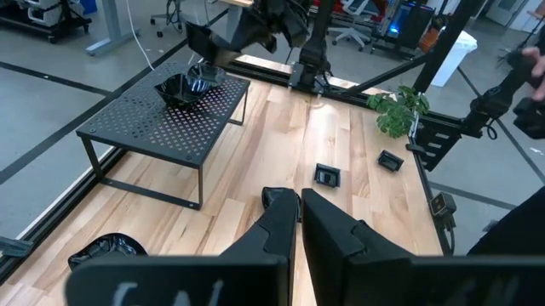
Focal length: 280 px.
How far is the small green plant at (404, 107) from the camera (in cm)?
86.0
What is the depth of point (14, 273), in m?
0.398
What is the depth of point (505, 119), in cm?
315.2
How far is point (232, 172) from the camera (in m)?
0.626
